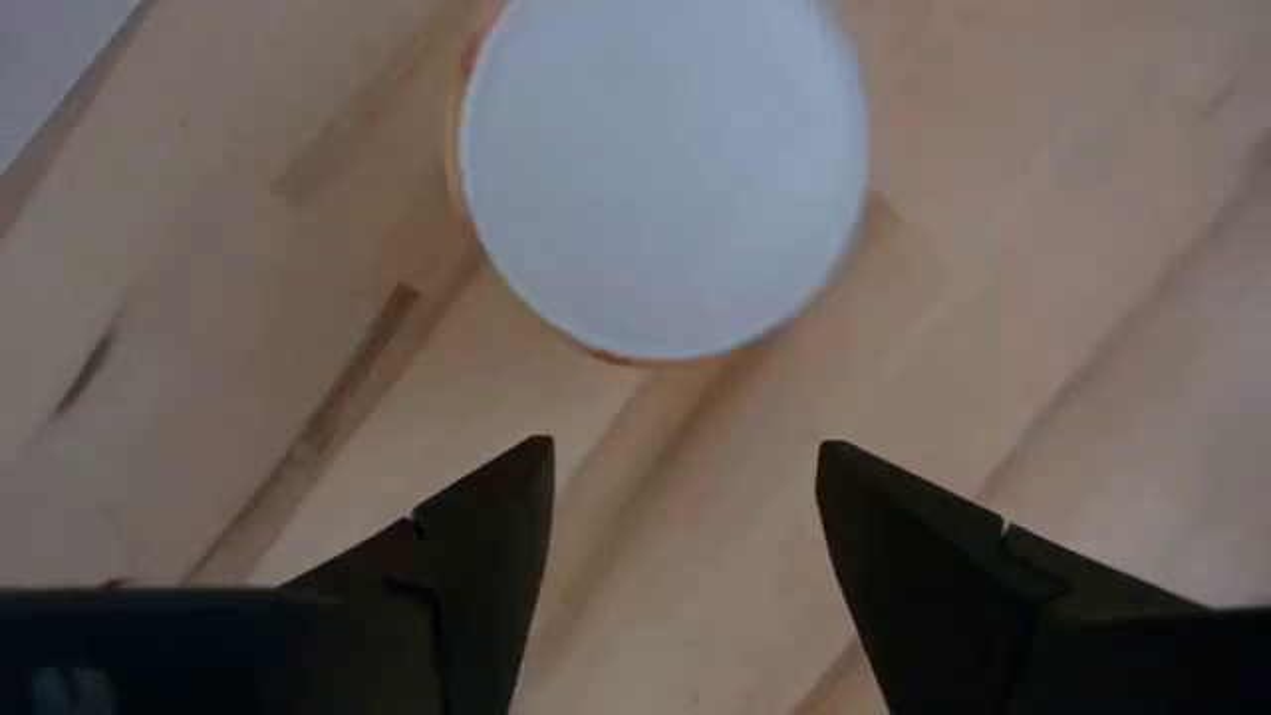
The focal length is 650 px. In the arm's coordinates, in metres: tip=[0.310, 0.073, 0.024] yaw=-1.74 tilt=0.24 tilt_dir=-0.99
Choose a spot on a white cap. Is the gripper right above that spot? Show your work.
White cap: pixel (664, 159)
Spot straight below the gripper: (658, 420)
Gap right in the image ≈ -0.014 m
Gap up in the image ≈ 0.047 m
Image right, in the arm's axes = (cos(yaw), sin(yaw)) = (cos(-1.74), sin(-1.74)) = (-0.168, -0.986)
Image up, in the arm's axes = (-sin(yaw), cos(yaw)) = (0.986, -0.168)
Move = gap right * image right + gap up * image up = -0.014 * (-0.168, -0.986) + 0.047 * (0.986, -0.168) = (0.049, 0.006) m
New position = tip + move = (0.310, 0.073) + (0.049, 0.006) = (0.359, 0.079) m
Length of the move = sqrt(0.049^2 + 0.006^2) = 0.049 m
Lined up (within 0.02 m)? 0.049 >= 0.02, so no
